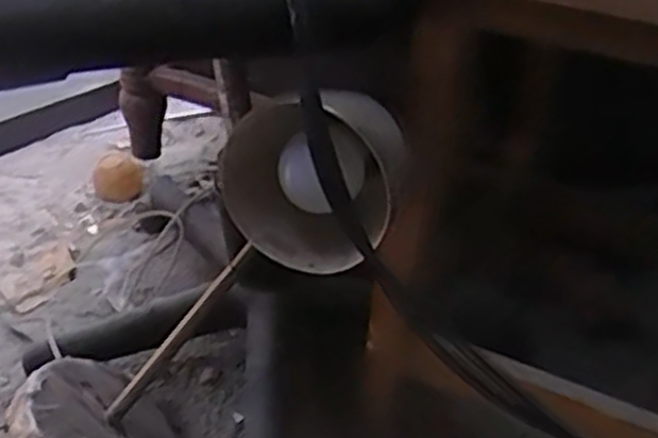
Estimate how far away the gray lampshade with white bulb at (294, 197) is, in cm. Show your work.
Opposite edges: (218, 166), (405, 166)
Actual size ≈ 12.8 cm
Size in pixels = 405 − 218 = 187 px
Focal length ≈ 820 px
Depth = focal length × actual size ÷ size in pixels = 820 × 12.8 ÷ 187 = 56.1 cm
